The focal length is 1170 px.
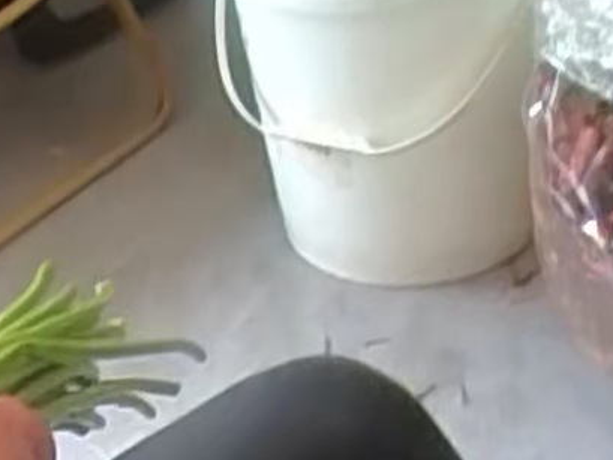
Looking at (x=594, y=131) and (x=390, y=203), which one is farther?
(x=390, y=203)

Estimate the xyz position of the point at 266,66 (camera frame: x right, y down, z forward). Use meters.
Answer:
(-0.035, -0.144, 1.030)

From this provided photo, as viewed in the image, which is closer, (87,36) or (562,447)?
(562,447)

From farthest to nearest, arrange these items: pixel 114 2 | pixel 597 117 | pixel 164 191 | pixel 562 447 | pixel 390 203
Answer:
pixel 114 2 > pixel 164 191 > pixel 390 203 > pixel 562 447 > pixel 597 117

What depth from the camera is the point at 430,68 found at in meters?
0.985

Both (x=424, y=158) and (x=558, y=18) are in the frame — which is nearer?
(x=558, y=18)

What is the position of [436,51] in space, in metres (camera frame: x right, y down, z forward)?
(0.109, -0.149, 0.977)

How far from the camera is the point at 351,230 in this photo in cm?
113.5

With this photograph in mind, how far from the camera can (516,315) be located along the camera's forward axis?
1.116 meters

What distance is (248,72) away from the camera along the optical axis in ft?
3.553

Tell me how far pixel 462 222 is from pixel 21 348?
2.436 ft

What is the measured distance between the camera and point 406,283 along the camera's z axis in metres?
1.176

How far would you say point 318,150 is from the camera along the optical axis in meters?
1.071

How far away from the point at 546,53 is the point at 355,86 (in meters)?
0.229

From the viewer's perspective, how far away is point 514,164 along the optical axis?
107.1 cm

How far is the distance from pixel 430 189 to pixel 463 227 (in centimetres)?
6.7

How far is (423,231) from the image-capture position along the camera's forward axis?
1.127 meters

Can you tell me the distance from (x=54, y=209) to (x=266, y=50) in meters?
0.510

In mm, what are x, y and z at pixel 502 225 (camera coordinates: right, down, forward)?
(191, -4, 1133)

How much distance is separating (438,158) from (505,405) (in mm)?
226

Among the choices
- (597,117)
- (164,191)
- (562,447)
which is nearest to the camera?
(597,117)

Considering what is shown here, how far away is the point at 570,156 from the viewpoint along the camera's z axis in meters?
0.822

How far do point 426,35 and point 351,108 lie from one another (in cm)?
10.3
